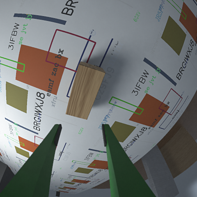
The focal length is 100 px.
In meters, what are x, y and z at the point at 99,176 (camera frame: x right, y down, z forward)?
(0.017, 0.503, 0.516)

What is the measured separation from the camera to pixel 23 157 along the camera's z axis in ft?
1.280

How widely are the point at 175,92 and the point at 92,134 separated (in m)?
0.308

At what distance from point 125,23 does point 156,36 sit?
8.7 centimetres

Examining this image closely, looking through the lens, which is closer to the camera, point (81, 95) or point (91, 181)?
point (81, 95)

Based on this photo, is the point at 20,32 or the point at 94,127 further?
the point at 94,127

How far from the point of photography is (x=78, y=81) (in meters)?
0.180

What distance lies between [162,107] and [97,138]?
0.244 metres

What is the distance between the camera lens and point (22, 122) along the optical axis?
270 mm

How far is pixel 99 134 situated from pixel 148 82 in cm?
21.6

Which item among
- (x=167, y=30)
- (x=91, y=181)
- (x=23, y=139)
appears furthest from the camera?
(x=91, y=181)

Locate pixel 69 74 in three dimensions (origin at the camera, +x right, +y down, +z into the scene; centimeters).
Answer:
(-6.5, -5.5, 21.8)

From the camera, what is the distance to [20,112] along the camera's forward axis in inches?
9.91

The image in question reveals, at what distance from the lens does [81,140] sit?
32.4 centimetres

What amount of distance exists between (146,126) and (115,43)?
0.940ft

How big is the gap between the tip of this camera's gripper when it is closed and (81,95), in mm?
88

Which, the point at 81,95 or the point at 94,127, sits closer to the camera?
the point at 81,95

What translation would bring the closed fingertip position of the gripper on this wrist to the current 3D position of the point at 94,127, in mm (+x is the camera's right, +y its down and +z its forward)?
(9, 53, 181)

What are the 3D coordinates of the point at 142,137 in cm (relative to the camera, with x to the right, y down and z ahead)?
(17.4, 15.0, 34.8)

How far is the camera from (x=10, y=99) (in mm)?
228

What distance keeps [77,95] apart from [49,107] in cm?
11.3

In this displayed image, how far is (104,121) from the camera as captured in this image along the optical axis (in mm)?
290

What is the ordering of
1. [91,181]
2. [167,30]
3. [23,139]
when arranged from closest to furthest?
[167,30]
[23,139]
[91,181]

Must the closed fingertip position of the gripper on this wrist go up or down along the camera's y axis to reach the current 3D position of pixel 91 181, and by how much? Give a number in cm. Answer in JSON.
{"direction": "down", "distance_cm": 60.3}

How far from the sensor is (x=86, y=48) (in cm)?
19.5

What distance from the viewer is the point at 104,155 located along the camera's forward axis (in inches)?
15.09

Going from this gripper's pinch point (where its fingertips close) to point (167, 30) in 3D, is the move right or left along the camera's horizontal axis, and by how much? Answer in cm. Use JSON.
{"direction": "right", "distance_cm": 20.6}
